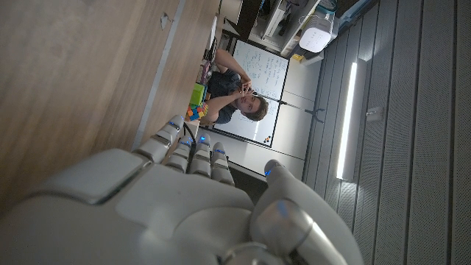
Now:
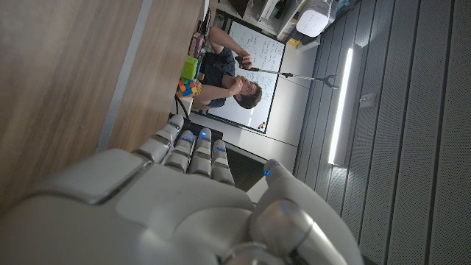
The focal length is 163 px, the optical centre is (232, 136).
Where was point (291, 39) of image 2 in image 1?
[294, 54]
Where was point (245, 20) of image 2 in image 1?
[250, 38]
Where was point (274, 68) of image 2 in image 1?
[278, 83]
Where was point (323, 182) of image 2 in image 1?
[332, 197]
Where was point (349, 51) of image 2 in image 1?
[353, 65]
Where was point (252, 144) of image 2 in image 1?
[258, 158]
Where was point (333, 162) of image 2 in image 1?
[341, 176]
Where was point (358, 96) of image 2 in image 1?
[364, 110]
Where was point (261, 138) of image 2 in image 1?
[267, 152]
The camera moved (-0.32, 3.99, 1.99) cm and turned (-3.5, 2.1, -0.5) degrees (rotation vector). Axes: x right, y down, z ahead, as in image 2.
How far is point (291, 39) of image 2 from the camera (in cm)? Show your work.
Same point in image 1: (294, 54)
Lens distortion: small, but non-square pixels can throw off triangulation
Depth by eye ~ 235.0 cm
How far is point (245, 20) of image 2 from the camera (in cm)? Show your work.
Same point in image 1: (250, 38)
Lens distortion: small, but non-square pixels can throw off triangulation
Depth by eye ~ 216.9 cm
